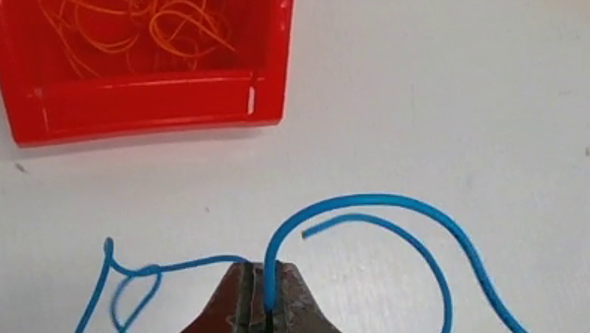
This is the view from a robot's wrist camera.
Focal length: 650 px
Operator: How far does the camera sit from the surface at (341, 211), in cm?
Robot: Around 33.5 centimeters.
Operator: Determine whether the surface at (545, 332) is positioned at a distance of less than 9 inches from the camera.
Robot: no
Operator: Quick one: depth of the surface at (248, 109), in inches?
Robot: Roughly 11.8 inches.
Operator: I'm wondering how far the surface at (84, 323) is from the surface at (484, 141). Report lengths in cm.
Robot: 23.2 centimeters
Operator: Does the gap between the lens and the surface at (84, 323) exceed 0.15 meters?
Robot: yes
